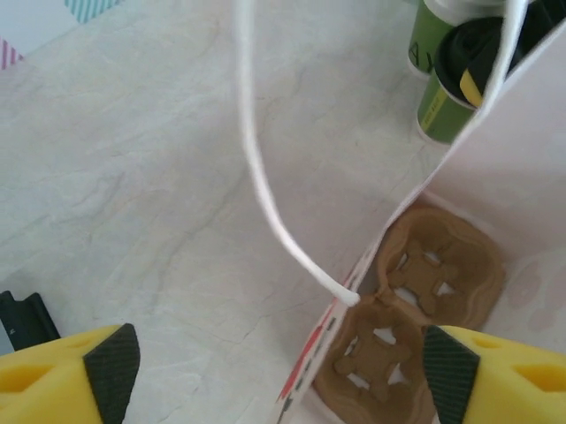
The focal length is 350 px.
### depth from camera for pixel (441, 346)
Maybe 8.5 centimeters.

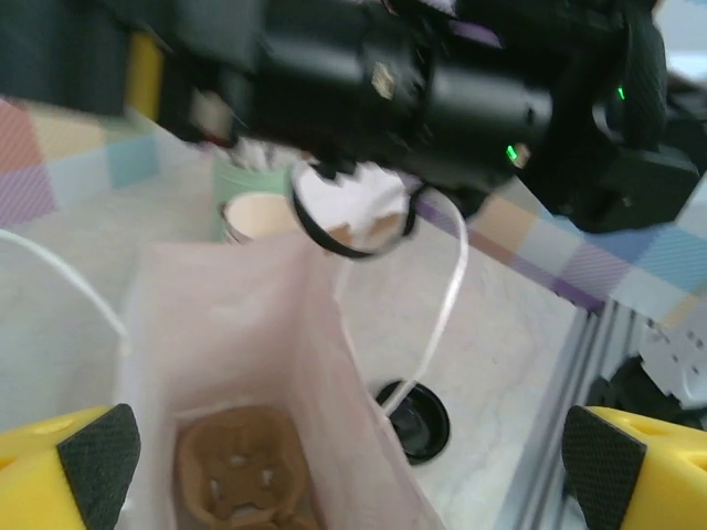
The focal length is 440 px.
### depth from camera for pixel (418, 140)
Maybe 15.2 centimeters.

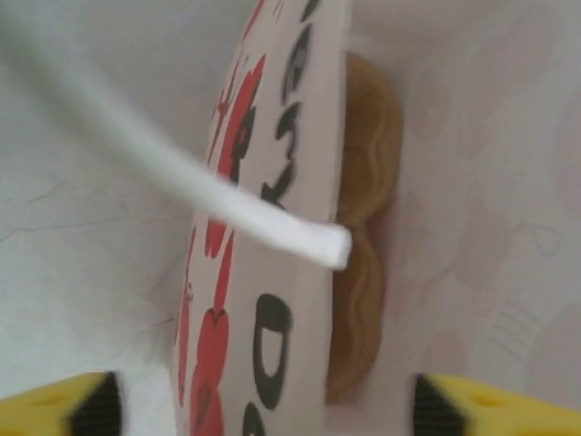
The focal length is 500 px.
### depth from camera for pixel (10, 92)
Maybe 28.1 centimeters.

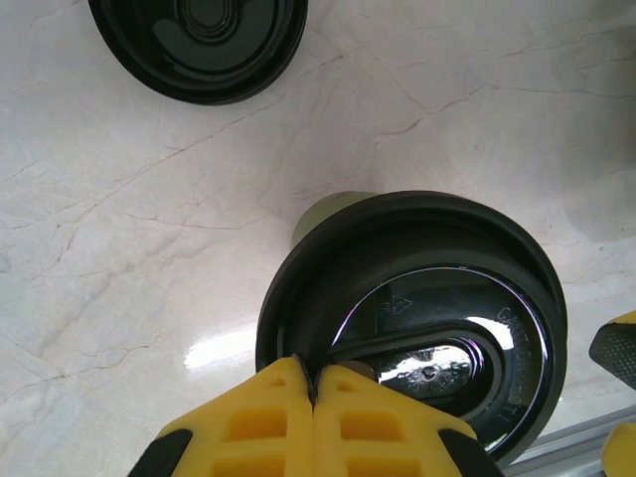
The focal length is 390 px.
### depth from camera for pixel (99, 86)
Maybe 19.1 centimeters.

